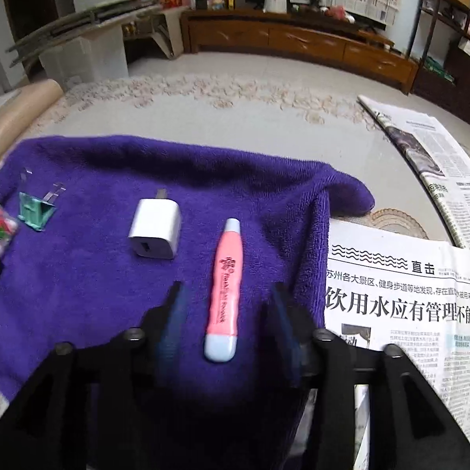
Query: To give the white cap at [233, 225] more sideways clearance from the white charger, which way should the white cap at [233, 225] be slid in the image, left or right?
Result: Right.
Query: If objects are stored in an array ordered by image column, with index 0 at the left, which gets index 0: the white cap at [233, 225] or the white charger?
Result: The white charger.
